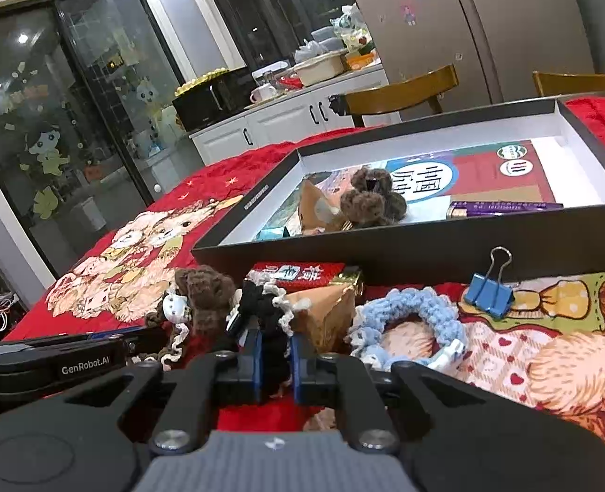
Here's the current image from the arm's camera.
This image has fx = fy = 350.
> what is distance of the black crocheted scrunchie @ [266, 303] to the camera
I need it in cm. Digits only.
15.0
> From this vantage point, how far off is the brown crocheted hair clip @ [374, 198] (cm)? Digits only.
22.8
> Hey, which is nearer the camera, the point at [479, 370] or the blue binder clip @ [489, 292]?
point at [479, 370]
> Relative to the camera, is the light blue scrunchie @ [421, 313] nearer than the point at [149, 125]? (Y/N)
Y
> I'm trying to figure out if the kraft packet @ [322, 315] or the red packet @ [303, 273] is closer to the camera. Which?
kraft packet
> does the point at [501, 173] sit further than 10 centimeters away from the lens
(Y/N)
Y
